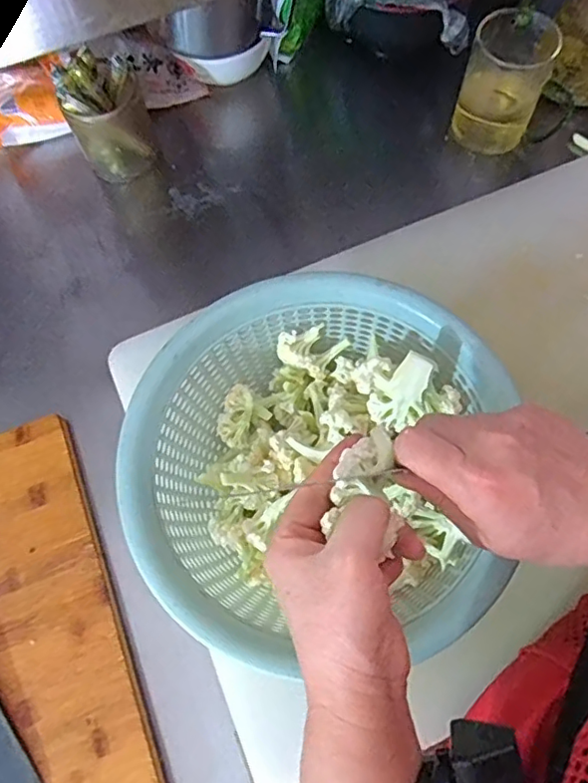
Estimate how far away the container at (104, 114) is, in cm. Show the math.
Opposite edges: (79, 48), (134, 178)
Real size ≈ 15.0 cm
Apparent size = sqrt((134 - 79)^2 + (178 - 48)^2) = 141 px
Focal length ≈ 570 px
Distance = focal length * real size / apparent size = 570 * 15.0 / 141 = 60.6 cm
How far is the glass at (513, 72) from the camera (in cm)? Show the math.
Opposite edges: (533, 11), (491, 155)
Real size ≈ 15.8 cm
Apparent size = sqrt((533 - 491)^2 + (155 - 11)^2) = 150 px
Distance = focal length * real size / apparent size = 570 * 15.8 / 150 = 60.0 cm
